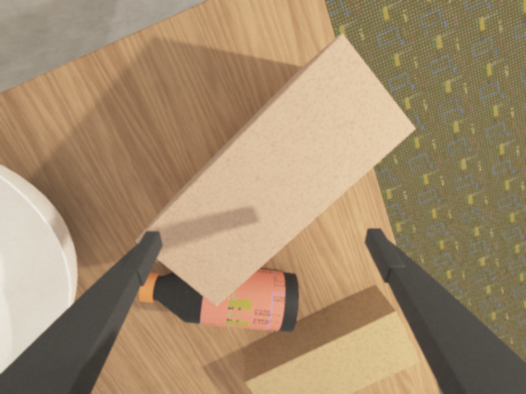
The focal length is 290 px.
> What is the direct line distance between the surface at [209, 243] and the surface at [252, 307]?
122 millimeters
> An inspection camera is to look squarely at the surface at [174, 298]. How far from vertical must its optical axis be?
33°
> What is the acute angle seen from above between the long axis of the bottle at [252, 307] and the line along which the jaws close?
10°
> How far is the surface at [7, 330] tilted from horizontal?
55°
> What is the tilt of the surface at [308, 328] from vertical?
0°
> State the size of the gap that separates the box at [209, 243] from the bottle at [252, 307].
21 millimeters
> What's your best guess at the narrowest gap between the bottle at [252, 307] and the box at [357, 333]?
30 millimeters
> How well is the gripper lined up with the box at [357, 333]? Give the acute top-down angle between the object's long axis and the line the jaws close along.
27°
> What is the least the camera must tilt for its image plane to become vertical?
74°
